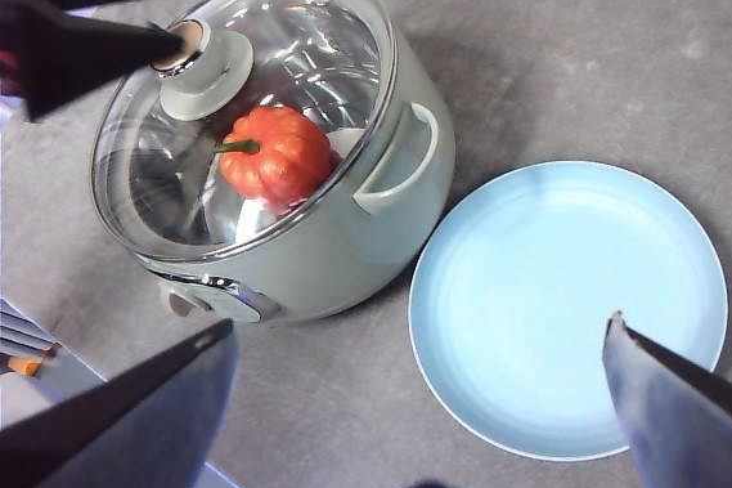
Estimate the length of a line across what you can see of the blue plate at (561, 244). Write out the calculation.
Actual span ≈ 19.8 cm
Edges: (449, 411), (678, 201)
Span in pixels = √((678 − 449)² + (411 − 201)²) = 311 px
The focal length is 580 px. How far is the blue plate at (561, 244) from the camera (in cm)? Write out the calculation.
Distance = focal length × actual span / span in pixels = 580 × 19.8 / 311 = 36.9 cm
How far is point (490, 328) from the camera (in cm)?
40.3
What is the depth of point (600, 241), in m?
0.400
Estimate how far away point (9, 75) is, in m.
0.290
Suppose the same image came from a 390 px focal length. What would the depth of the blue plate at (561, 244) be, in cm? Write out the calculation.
Distance = focal length × actual span / span in pixels = 390 × 19.8 / 311 = 24.8 cm
